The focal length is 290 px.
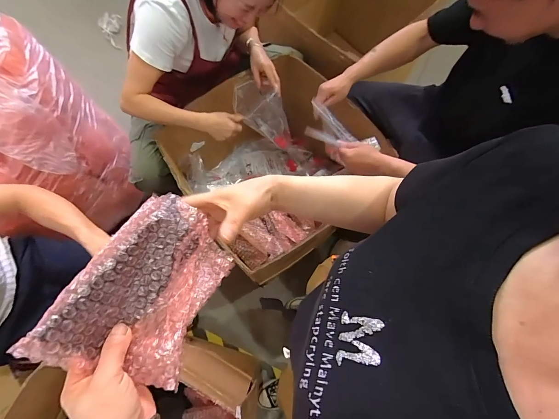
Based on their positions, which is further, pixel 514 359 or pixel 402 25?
pixel 402 25

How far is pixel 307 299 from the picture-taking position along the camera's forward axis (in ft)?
1.23

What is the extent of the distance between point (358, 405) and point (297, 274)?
1055 mm

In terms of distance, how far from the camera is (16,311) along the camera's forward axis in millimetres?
767

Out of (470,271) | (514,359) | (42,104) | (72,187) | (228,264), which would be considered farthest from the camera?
(72,187)

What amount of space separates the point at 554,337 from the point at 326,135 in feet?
2.25

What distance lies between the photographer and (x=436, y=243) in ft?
0.71

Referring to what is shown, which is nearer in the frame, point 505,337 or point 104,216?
point 505,337

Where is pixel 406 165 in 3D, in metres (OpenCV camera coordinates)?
(0.312, -0.109, 0.708)

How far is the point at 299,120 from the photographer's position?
1209 millimetres

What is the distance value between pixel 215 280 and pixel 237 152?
1025 mm

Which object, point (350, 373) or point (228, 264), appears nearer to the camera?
point (350, 373)

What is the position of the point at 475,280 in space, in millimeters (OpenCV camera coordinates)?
(131, 48, 193)

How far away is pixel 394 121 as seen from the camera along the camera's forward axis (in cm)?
93.9

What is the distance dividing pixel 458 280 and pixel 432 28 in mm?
824

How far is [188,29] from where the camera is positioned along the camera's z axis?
2.453 feet

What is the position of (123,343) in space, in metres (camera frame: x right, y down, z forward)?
(-0.150, 0.129, 0.277)

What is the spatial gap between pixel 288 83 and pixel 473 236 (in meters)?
0.97

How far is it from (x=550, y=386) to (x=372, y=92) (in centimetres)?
94.8

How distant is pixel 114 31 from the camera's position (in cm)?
171.5

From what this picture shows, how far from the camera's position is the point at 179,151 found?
41.97 inches

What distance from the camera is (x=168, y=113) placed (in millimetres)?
805

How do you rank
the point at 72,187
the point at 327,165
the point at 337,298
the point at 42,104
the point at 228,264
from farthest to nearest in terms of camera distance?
the point at 327,165, the point at 72,187, the point at 42,104, the point at 228,264, the point at 337,298
